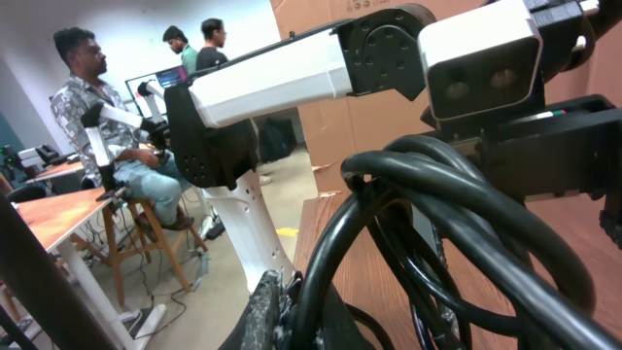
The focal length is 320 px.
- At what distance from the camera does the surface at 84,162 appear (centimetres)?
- 176.0 cm
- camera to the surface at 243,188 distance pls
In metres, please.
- 0.395 m
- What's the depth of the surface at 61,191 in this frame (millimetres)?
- 2441 mm
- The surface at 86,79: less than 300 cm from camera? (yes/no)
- Yes
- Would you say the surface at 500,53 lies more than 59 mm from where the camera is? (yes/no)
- Yes
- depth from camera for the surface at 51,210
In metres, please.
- 1.525 m
